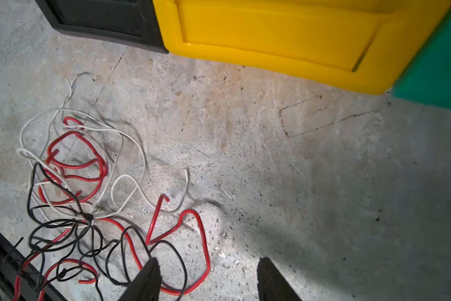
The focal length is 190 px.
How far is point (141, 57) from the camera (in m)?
0.168
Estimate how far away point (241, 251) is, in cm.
13.6
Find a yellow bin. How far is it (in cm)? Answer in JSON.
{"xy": [345, 38], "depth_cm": 7.9}
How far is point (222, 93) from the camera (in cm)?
14.1
